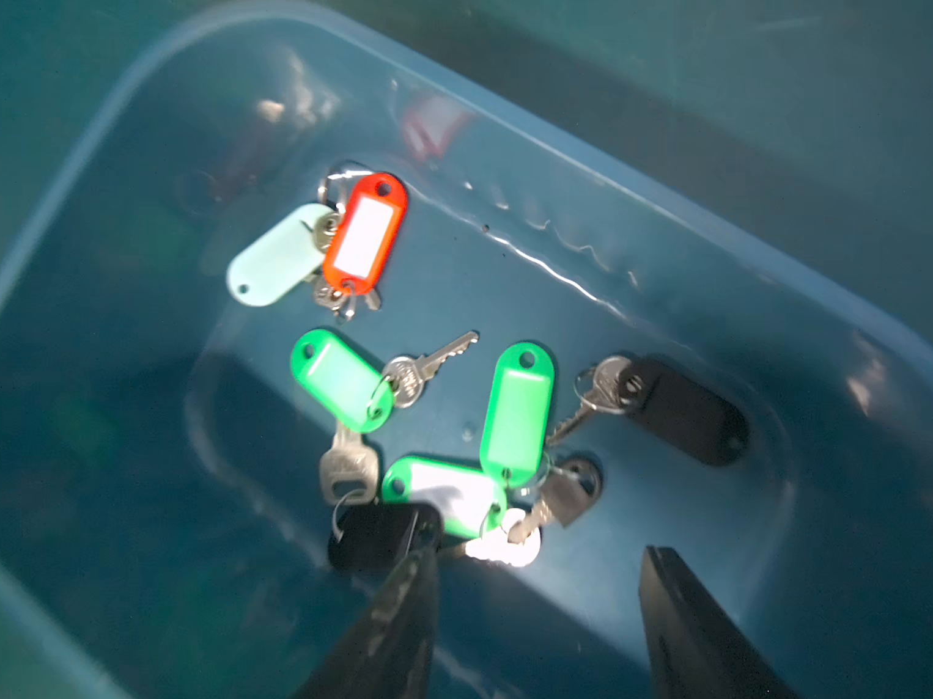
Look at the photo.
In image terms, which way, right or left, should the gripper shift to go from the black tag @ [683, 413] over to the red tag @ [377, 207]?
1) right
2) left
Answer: 2) left
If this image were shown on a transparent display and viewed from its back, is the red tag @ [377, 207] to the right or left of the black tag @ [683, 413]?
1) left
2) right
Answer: 2) right
